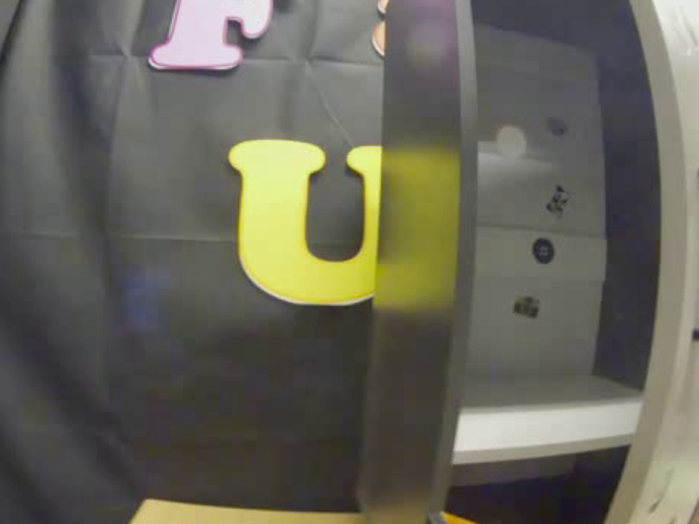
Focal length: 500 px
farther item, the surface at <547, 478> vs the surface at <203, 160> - the surface at <203, 160>
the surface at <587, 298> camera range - 733 mm
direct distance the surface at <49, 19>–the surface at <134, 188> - 494 mm
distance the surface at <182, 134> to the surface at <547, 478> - 926 mm
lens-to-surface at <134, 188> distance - 785 mm
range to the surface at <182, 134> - 812 mm
